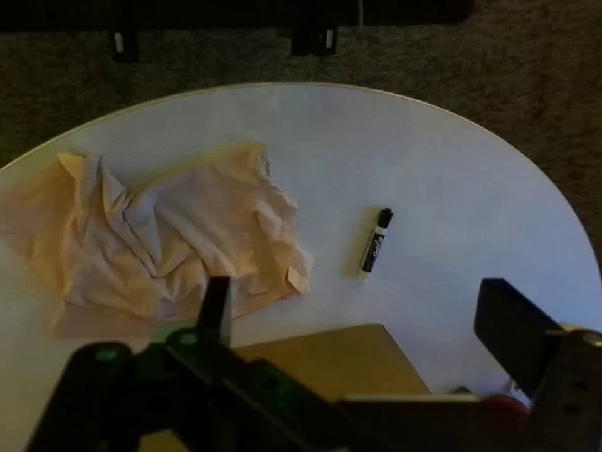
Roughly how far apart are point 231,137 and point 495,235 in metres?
0.453

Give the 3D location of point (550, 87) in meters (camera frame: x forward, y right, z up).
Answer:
(1.492, 0.770, 0.430)

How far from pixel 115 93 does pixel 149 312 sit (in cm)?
76.7

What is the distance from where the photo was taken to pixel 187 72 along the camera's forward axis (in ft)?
4.003

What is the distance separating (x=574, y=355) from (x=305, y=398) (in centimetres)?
6.8

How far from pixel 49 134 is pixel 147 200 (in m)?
0.802

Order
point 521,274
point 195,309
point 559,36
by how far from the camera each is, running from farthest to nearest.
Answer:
point 559,36 > point 521,274 > point 195,309

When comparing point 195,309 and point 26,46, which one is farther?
point 26,46

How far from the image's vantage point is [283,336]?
29.44 inches

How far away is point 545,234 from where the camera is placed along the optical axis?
78.3cm

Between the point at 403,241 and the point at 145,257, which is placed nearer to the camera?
the point at 145,257

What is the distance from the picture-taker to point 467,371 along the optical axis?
0.883 meters

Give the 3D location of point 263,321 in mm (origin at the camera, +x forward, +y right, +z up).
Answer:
(726, -60, -151)

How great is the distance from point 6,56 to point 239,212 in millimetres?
880

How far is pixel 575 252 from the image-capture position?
815 millimetres

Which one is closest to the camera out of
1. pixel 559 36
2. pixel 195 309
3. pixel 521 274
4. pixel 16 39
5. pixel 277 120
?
pixel 277 120

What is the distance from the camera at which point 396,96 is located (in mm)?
619

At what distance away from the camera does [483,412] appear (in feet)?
0.315

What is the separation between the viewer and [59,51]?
1.118 metres

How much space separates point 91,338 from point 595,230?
1.803m

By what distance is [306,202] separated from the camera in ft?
2.160

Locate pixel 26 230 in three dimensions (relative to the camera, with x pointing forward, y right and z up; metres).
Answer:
(0.578, -0.360, -0.005)

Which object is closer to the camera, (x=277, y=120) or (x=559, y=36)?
(x=277, y=120)
